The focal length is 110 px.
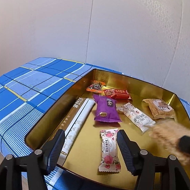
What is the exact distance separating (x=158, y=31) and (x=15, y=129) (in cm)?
55.6

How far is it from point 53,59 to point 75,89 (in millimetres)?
385

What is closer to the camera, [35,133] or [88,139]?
[35,133]

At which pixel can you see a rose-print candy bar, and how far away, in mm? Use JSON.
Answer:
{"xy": [109, 150], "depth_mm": 142}

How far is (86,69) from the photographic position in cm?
43.2

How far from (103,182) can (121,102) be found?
7.90 inches

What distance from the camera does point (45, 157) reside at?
6.4cm

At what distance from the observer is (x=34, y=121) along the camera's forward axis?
18.4 cm

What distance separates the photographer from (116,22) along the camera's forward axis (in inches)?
14.38

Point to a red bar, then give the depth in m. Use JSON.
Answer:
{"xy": [117, 93], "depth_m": 0.273}

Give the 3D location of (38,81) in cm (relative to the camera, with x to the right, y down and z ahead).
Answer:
(-19.1, -4.8, 31.7)

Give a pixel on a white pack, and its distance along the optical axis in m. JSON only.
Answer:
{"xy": [138, 116], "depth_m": 0.207}

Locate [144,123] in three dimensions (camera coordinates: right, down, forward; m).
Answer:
(0.101, 0.057, 0.194)

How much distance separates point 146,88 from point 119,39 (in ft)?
0.829

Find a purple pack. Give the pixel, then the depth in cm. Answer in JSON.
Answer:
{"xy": [106, 109], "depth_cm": 20.4}

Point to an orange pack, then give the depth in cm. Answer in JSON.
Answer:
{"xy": [96, 86], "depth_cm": 27.9}

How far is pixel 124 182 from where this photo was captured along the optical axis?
11.1 cm

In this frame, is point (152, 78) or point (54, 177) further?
point (152, 78)

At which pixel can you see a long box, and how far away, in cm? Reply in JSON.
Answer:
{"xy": [74, 122], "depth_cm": 18.4}

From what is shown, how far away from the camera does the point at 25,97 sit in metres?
0.242

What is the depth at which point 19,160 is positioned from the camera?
5.6cm

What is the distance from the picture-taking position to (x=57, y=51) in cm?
53.8

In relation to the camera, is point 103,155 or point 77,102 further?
point 77,102
